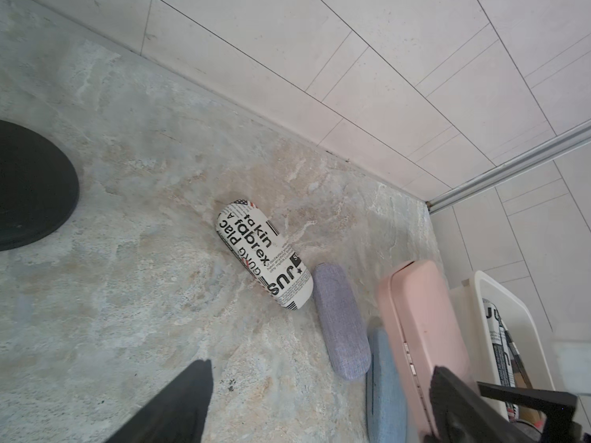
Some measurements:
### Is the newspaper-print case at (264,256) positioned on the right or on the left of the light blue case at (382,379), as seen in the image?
Left.

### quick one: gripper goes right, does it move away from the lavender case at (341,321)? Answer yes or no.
No.

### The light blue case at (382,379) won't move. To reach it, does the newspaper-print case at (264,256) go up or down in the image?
Down.

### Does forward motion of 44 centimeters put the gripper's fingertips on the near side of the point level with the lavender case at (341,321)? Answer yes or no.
No.

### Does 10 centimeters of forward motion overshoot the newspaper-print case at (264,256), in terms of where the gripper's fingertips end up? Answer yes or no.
No.

